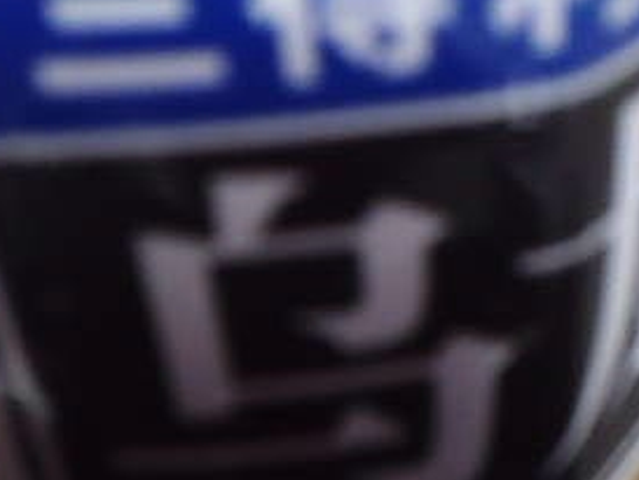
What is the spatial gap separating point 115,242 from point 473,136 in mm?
19

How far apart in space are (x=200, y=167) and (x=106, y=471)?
0.059ft

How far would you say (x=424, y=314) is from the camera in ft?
0.178

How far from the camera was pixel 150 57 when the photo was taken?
0.050 metres

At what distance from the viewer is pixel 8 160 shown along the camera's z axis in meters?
0.052

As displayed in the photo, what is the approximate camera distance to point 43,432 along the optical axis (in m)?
0.057

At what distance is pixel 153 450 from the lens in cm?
5.7

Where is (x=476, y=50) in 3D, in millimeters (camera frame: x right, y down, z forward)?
(8, -9, 52)

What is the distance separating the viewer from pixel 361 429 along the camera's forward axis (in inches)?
2.21

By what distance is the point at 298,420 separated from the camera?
0.182ft

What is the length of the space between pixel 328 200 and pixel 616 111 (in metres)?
0.017

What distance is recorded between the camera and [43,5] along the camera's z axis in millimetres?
49

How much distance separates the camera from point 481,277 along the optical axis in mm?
54

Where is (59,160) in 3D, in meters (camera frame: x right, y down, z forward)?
(-0.013, -0.004, 0.051)

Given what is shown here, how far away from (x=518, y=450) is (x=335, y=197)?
1.9cm

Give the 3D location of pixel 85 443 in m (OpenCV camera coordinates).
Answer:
(-0.012, 0.011, 0.057)
